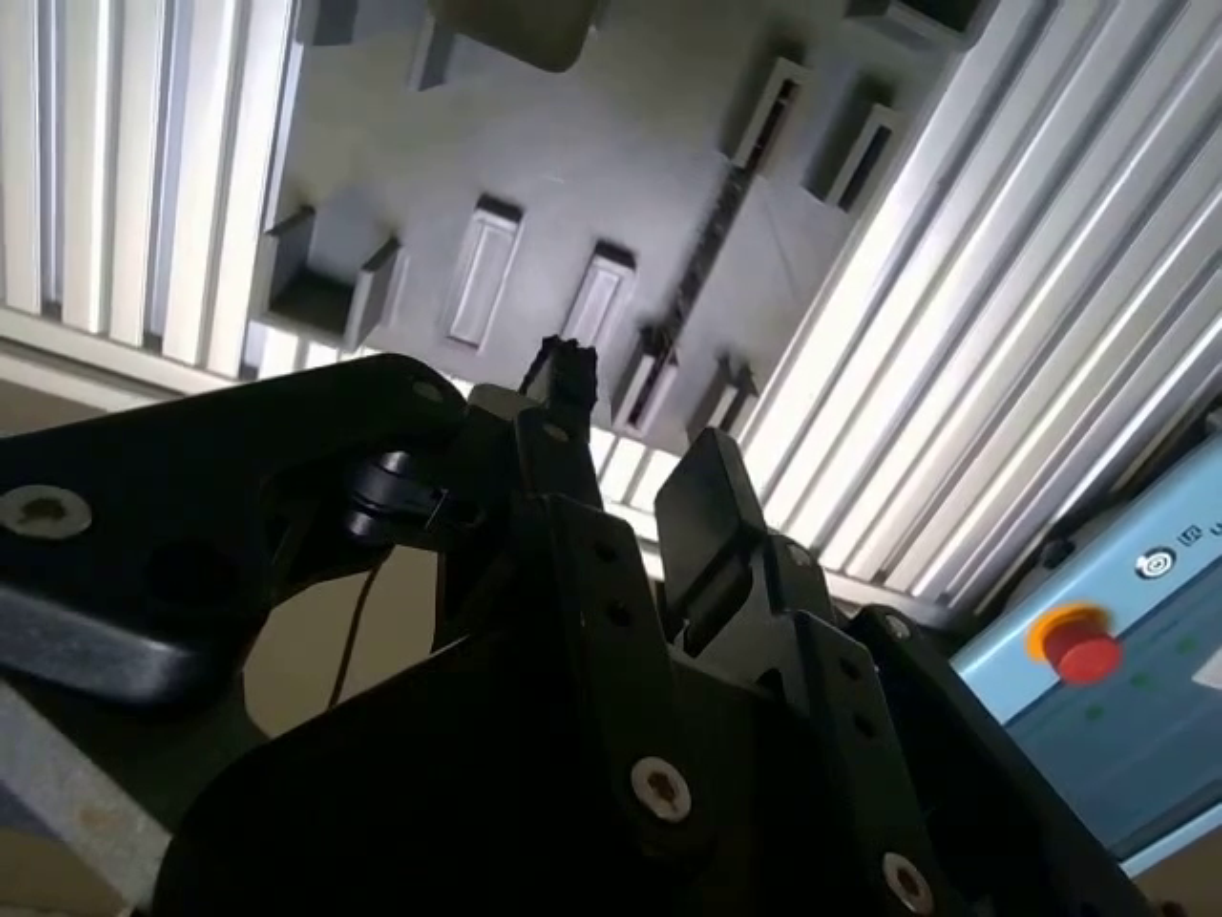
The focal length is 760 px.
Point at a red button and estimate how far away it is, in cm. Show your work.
Pixel: (1083, 654)
Edges: (1065, 622), (1101, 678)
Size in pixels = sqrt((1101 - 1065)^2 + (678 - 622)^2) = 67 px
True size ≈ 2.9 cm
Depth = focal length * true size / size in pixels = 760 * 2.9 / 67 = 32.9 cm
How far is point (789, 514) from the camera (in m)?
0.37
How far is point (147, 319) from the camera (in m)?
0.31
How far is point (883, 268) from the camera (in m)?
0.30
